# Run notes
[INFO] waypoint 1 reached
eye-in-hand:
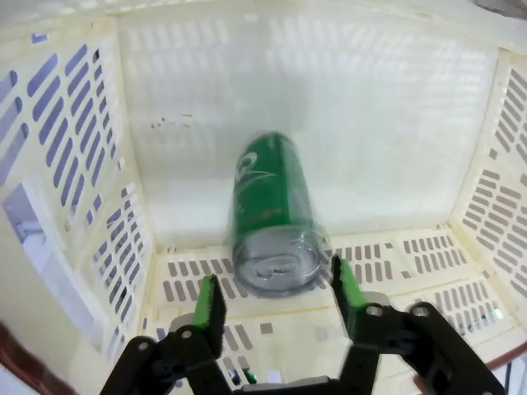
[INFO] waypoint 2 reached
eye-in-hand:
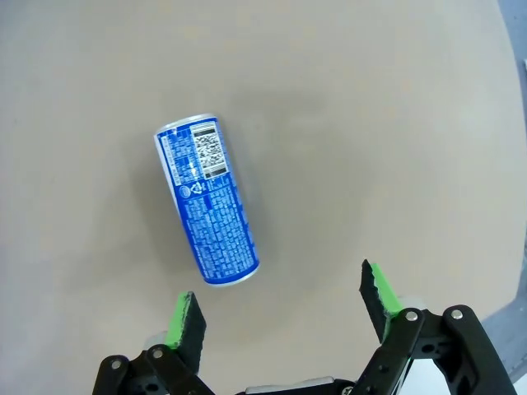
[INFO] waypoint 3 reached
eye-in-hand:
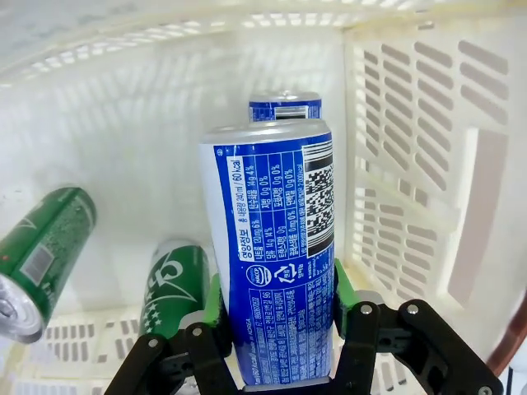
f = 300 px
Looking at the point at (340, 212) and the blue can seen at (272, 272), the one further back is the point at (340, 212).
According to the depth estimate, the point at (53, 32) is 0.086 meters from the camera.
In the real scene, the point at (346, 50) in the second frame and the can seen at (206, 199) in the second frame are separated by 0.191 meters, point to point.
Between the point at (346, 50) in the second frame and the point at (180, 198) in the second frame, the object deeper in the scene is the point at (346, 50) in the second frame.
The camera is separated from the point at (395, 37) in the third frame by 0.160 meters.
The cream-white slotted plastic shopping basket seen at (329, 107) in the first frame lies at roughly 0.242 meters from the camera.
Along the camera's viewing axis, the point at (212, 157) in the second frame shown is 0.216 meters out.
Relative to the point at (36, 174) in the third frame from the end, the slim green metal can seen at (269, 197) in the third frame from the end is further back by 0.060 meters.
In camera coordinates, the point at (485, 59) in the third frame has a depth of 0.098 meters.
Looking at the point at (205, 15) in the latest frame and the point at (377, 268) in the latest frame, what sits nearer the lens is the point at (205, 15) in the latest frame.
